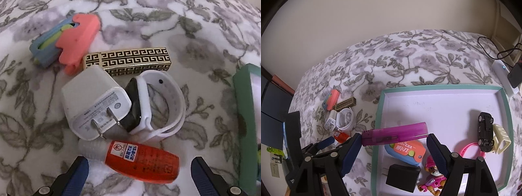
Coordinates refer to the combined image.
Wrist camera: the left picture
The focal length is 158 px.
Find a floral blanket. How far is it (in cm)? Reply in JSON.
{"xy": [11, 120], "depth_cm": 11.5}
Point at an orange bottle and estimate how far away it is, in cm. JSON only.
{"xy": [146, 164], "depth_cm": 10.4}
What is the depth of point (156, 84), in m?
0.141
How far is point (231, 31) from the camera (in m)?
0.192
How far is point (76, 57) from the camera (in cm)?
12.4
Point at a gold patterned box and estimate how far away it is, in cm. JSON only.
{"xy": [128, 60], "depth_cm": 13.2}
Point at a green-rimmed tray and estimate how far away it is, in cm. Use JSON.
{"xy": [241, 105], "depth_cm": 14.1}
